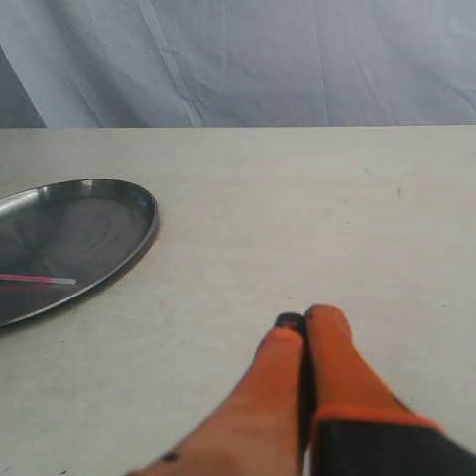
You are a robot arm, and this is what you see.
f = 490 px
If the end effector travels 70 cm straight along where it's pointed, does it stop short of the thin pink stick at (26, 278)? Nope.
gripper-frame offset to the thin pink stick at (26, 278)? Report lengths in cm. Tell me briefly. You'd move 26.1 cm left, 14.6 cm down and 32.6 cm forward.
